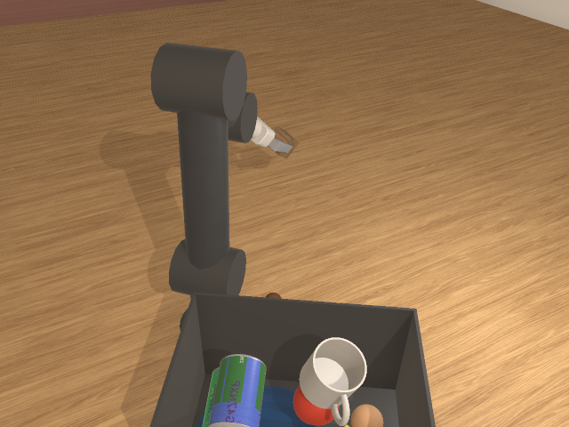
**Question:** Need to know the nearer one: point (273,369) or point (182,61).
**Answer:** Of point (273,369) and point (182,61), the shallower in depth is point (182,61).

**Question:** Which one is closer to the lens, point (319,398) or point (503,113), in this image?
**Answer:** Looking at point (319,398) and point (503,113), what sits nearer the lens is point (319,398).

**Question:** Work out which of point (180,357) and point (252,347) is closer to the camera.
**Answer:** Of point (180,357) and point (252,347), the shallower in depth is point (180,357).

**Question:** Please compute the straight-line distance between point (273,369) and the mug near (336,373).
**Answer:** The segment joining point (273,369) and the mug near (336,373) has a length of 18.0 centimeters.

